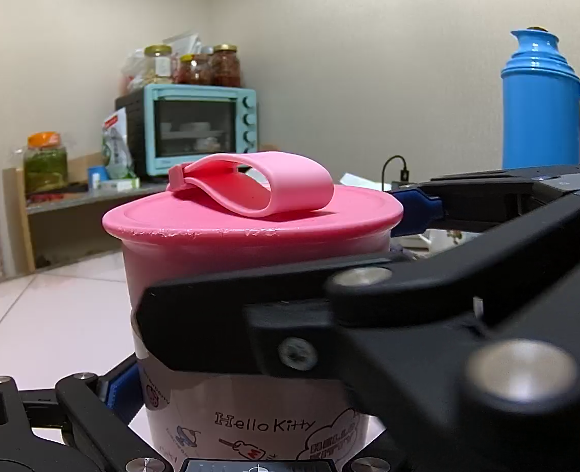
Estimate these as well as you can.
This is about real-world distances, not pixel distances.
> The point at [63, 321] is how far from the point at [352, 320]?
37.6 cm
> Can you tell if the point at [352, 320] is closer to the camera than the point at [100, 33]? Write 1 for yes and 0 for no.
1
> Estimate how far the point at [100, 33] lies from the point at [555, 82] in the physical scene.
138.0 cm
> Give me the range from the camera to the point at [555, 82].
39.5 cm
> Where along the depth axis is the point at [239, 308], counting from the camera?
7.0 cm
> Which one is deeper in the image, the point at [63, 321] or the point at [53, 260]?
the point at [53, 260]
